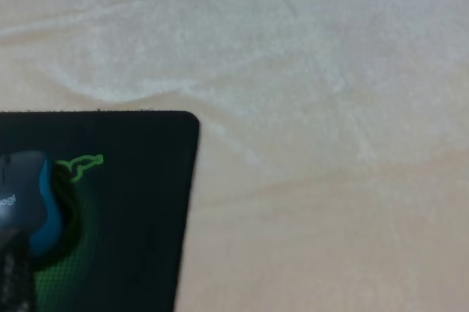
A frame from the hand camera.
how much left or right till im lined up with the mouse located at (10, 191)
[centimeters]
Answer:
From here, 15.7 cm to the left.
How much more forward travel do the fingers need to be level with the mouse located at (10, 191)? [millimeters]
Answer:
Estimated 255 mm.
